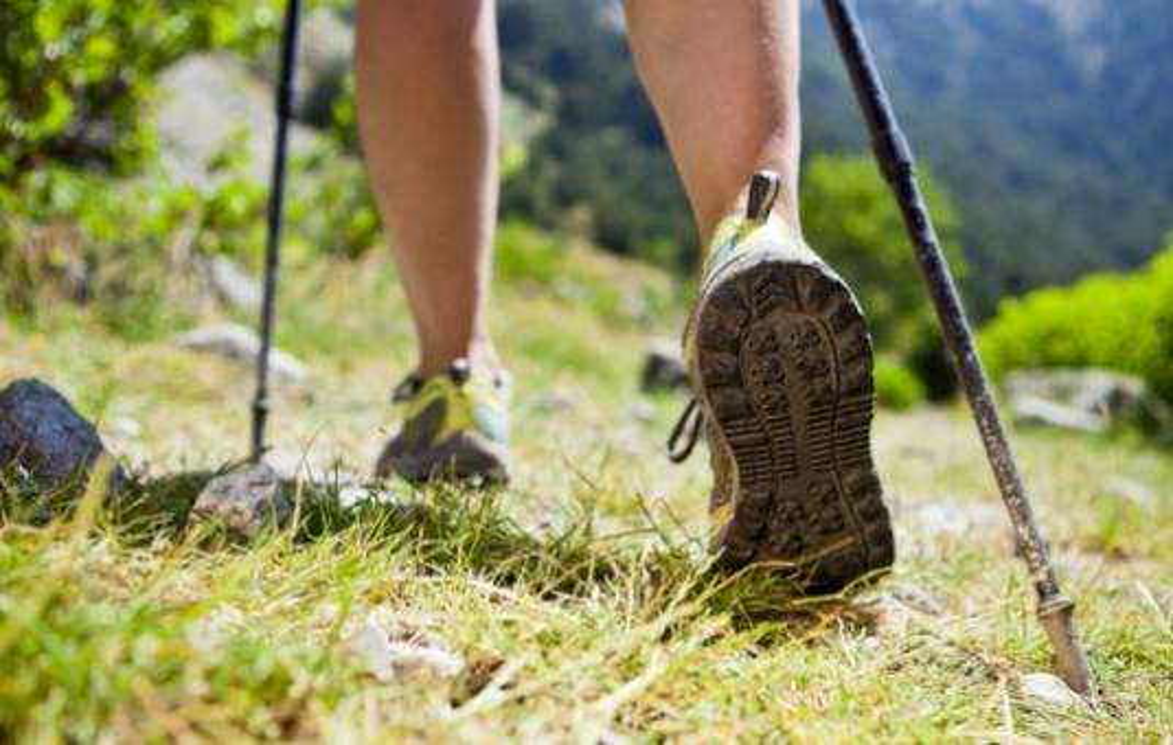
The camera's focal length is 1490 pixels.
- Let me know the depth of the hiking boot located at (783, 406). Roughly is fine. Write numbers in words.
- ninety centimetres
- teleop here, will the hiking boot located at (783, 406) fit between the pads at 30 centimetres open? (yes/no)
- yes
